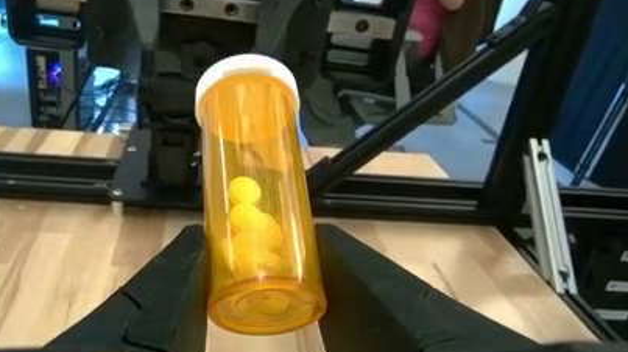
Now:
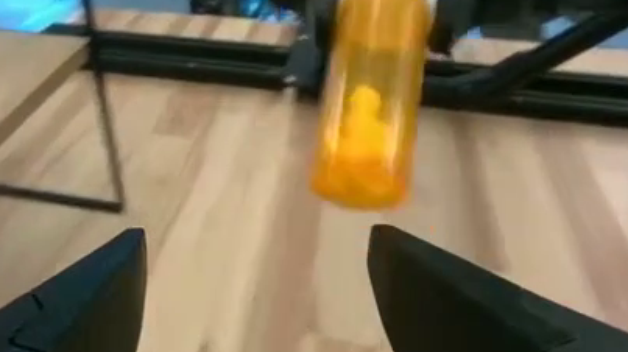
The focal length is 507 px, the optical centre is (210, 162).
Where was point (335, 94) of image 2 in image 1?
moved
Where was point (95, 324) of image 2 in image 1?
on the gripper
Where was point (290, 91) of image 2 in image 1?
[117, 205]
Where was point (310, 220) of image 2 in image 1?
hidden
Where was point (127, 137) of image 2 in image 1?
out of view
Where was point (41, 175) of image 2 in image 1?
out of view
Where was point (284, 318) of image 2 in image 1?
out of view
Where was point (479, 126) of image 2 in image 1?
hidden
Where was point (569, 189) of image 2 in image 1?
hidden
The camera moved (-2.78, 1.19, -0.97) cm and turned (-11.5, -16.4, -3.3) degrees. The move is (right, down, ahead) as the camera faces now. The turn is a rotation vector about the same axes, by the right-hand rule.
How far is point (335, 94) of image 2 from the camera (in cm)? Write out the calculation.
Same point in image 1: it moved, so can't triangulate
Depth by eye ~ 12.6 cm
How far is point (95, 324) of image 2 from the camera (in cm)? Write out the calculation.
Same point in image 1: it moves with the camera, so can't triangulate
Depth by eye ~ 7.4 cm
